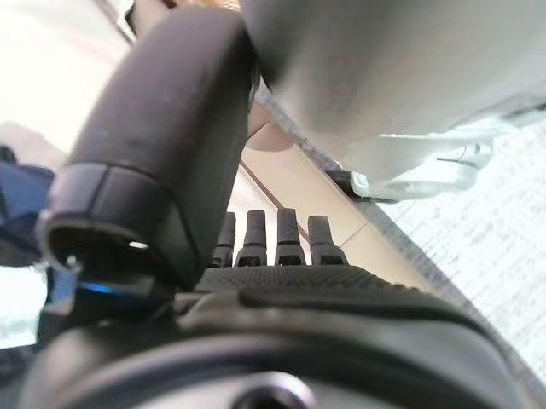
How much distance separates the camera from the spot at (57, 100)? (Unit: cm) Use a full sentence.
From the viewpoint of this photo, the spot at (57, 100) is 30.8 centimetres away.
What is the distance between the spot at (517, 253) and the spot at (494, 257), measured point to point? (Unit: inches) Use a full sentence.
The distance of the spot at (517, 253) from the spot at (494, 257) is about 1.4 inches.
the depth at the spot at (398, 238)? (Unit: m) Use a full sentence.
The z-distance from the camera to the spot at (398, 238) is 0.507 metres.
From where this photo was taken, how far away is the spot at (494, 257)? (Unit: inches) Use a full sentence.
The distance between the lens and the spot at (494, 257) is 18.0 inches.
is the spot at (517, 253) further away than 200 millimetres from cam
Yes
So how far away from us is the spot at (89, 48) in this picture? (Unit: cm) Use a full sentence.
The spot at (89, 48) lies at roughly 36.4 centimetres from the camera.
